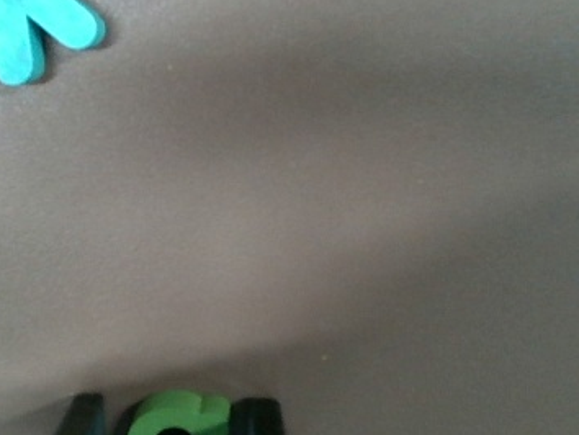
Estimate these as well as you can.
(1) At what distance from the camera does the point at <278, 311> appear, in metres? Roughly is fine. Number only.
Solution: 0.15
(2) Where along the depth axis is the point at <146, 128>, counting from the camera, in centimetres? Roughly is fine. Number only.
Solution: 14
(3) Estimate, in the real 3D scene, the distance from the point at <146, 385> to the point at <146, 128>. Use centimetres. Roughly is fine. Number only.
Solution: 6
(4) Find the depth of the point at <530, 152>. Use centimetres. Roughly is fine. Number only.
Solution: 15
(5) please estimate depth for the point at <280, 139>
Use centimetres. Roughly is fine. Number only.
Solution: 14
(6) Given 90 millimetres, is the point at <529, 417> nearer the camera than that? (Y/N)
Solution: N.
